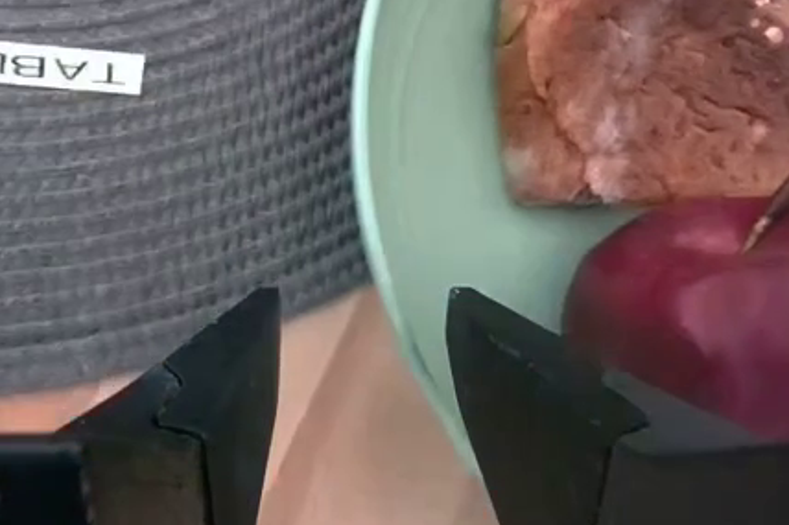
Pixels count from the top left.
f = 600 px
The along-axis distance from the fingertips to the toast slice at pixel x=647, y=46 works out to 4.2 centimeters.
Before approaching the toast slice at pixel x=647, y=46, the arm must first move 6.6 centimeters right and 4.4 centimeters up.
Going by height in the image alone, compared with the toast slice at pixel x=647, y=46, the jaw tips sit lower.
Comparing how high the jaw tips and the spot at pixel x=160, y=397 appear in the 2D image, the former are higher.
